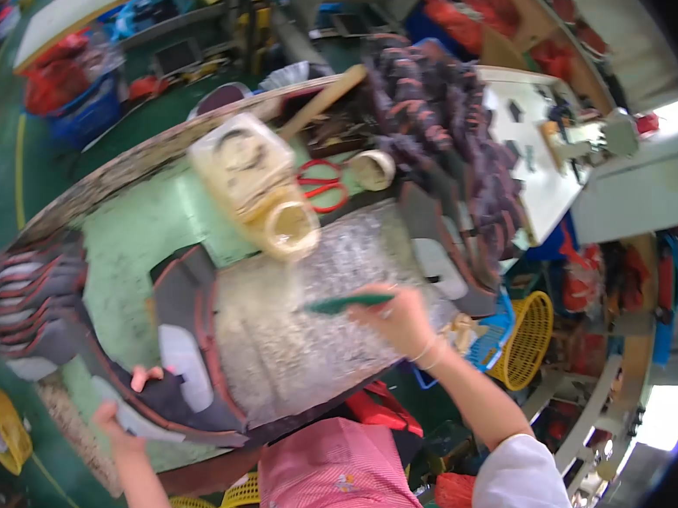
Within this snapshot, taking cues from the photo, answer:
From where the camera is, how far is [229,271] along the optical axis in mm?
377

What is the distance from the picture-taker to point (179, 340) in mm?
313

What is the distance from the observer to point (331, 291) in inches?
16.96

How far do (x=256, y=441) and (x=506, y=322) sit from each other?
83.7cm

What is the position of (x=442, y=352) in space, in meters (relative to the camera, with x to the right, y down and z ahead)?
(0.132, 0.122, 0.306)

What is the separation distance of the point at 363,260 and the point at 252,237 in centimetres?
18.4

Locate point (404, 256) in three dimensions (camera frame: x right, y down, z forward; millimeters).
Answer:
(118, 4, 476)

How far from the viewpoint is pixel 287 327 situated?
0.400 metres

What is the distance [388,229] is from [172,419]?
0.441 m

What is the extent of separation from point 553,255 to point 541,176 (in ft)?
4.739

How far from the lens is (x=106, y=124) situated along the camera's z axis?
0.850 metres

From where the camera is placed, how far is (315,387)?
16.00 inches

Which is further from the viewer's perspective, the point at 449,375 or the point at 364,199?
the point at 364,199

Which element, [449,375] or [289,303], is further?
[289,303]

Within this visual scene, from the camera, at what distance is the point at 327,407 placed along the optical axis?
421 mm

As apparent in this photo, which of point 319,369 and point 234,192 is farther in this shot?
point 319,369

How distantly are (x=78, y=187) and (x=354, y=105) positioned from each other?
0.535m

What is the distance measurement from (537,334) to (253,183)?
1.948 meters

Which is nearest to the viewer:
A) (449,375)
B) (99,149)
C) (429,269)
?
(449,375)

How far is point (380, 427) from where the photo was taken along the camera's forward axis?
26.24 inches

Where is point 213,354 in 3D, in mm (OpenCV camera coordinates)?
(-177, 147, 341)

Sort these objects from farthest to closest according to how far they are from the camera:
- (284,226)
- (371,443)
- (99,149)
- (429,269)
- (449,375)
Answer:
(99,149) → (371,443) → (429,269) → (284,226) → (449,375)

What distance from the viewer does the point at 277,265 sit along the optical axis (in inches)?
15.78
